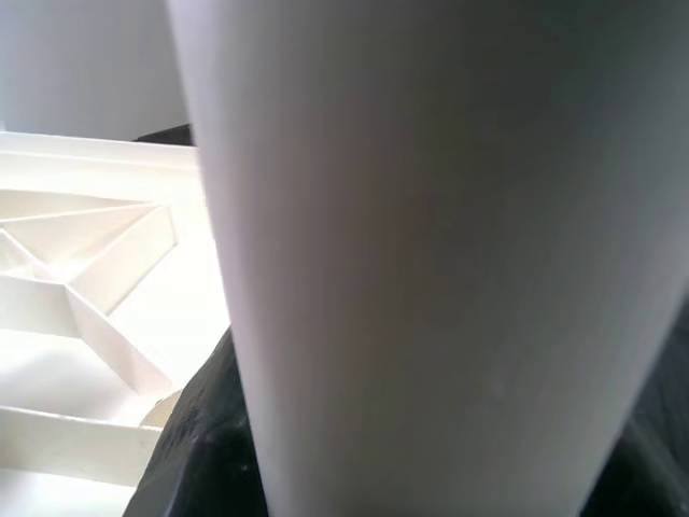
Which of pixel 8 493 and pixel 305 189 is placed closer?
pixel 305 189

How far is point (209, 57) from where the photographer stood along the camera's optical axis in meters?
0.05

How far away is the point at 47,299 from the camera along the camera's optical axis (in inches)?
9.72

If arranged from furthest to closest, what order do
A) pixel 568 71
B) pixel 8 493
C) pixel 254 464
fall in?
pixel 8 493, pixel 254 464, pixel 568 71

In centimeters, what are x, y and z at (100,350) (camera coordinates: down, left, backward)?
(5.3, 13.1, -23.1)

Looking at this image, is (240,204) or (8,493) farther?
(8,493)

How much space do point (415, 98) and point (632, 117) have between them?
0.02 meters

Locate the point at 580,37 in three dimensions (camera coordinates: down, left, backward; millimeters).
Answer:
(-20, -21, -39)

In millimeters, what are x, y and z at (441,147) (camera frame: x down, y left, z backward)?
(-10, -10, -43)

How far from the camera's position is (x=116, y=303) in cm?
27.2

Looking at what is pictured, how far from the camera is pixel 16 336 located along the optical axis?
9.62 inches

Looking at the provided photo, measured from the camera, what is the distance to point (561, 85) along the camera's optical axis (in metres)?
0.04

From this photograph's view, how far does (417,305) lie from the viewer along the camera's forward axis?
0.05 m

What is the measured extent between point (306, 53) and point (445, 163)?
0.02 meters

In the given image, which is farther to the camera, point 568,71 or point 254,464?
point 254,464

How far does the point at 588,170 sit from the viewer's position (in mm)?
44

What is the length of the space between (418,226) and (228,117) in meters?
0.03

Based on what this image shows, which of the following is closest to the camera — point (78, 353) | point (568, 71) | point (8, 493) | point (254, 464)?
point (568, 71)

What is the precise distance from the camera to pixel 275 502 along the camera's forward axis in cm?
6.5

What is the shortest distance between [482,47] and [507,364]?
0.116 ft

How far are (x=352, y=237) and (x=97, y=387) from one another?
0.21 m

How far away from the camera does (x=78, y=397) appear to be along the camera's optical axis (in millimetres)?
203

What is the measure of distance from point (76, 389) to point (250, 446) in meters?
0.19
